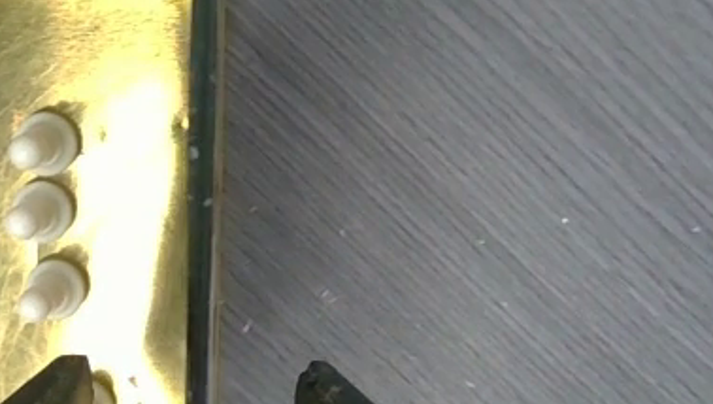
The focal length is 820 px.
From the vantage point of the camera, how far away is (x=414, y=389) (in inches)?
8.75

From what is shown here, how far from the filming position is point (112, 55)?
201 millimetres

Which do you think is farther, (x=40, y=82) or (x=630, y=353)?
(x=630, y=353)

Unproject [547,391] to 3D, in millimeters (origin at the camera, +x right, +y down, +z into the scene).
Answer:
(50, 51, 226)

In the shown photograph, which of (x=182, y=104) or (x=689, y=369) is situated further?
(x=689, y=369)

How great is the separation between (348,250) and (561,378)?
0.067m

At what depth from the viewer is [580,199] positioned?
8.66 inches

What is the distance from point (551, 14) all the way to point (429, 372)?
9.5 cm

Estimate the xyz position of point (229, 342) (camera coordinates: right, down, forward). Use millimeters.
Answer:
(-34, 38, 215)

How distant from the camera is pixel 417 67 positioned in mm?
211

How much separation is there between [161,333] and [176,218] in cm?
3.2

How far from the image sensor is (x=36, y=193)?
201 mm

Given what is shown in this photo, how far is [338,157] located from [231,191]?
0.094 feet

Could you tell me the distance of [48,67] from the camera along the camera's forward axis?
20.0cm

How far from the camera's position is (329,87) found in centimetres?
20.9

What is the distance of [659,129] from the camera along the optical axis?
0.219 meters

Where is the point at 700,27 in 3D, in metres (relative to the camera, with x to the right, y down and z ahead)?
(0.080, -0.041, 0.217)

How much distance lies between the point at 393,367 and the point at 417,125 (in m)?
0.064

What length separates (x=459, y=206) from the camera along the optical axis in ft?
0.712

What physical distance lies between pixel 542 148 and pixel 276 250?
7.1cm
